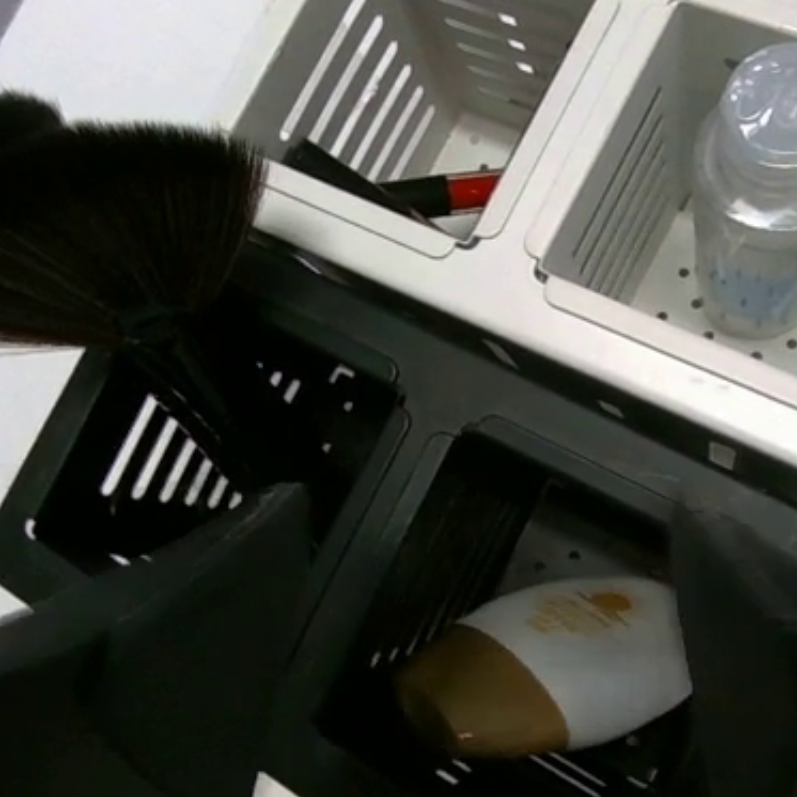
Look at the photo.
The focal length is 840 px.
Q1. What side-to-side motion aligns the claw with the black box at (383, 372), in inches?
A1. My estimate is 1.0 inches to the left.

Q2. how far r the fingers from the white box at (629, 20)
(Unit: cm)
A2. Around 12.5 centimeters, I'd say.

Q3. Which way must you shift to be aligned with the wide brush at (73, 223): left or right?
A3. Looks like left.

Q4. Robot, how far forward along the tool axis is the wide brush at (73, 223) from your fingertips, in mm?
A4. 51 millimeters more.

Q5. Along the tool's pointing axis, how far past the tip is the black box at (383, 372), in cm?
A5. About 4.9 centimeters, forward only.

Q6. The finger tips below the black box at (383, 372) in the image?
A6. Yes.

